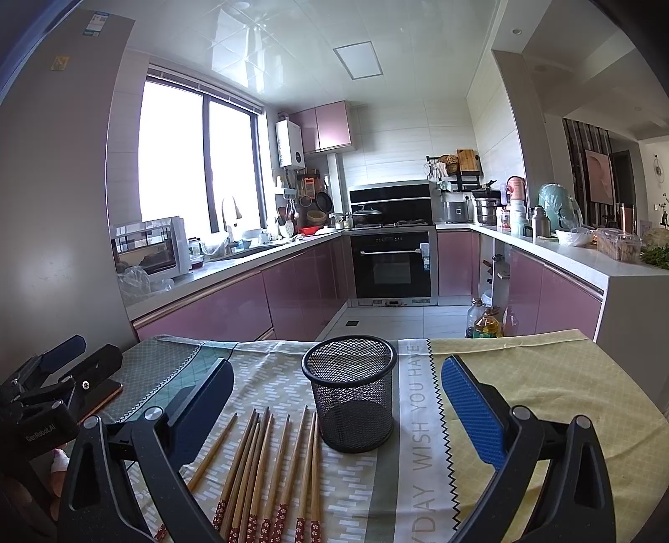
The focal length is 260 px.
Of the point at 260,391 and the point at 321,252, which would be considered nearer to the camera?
the point at 260,391

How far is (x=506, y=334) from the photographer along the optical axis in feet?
4.081

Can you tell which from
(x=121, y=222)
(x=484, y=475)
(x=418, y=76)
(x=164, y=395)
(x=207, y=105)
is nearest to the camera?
(x=484, y=475)

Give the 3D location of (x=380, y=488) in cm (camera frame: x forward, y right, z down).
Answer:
(17.3, 3.9, 17.6)

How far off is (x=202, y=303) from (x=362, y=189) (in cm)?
229.6

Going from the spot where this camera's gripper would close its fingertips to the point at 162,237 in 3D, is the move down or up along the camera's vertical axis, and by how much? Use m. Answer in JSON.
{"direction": "up", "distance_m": 0.238}

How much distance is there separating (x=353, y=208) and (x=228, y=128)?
1571 millimetres

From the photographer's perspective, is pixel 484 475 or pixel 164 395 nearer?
pixel 484 475

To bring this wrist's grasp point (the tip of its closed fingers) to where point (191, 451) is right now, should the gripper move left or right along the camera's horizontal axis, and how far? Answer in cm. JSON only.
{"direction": "left", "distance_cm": 5.0}

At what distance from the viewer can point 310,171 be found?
2.782 meters

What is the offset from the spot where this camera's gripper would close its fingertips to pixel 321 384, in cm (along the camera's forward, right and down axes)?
(7.1, -1.3, 4.2)

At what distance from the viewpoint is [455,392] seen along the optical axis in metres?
0.093

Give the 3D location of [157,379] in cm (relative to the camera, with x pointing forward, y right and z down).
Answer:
(36.1, -32.5, 16.4)

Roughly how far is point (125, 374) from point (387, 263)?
7.468ft

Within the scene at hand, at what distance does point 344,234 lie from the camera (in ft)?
7.992

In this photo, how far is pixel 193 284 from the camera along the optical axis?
0.806 metres

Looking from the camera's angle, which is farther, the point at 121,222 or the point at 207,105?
the point at 207,105

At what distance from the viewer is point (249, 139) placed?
83.41 inches

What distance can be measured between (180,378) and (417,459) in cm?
38.8

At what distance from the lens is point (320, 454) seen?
8.82 inches

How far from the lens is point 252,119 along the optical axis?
2.095m

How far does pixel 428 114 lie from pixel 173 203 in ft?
8.820

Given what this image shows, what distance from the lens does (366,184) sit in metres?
2.739

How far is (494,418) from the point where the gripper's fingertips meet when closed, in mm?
83

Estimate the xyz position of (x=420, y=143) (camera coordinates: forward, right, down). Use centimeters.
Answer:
(241.2, 93.9, -162.2)

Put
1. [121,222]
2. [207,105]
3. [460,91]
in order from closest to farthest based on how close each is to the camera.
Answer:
1. [121,222]
2. [207,105]
3. [460,91]

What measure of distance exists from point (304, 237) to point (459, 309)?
155.0cm
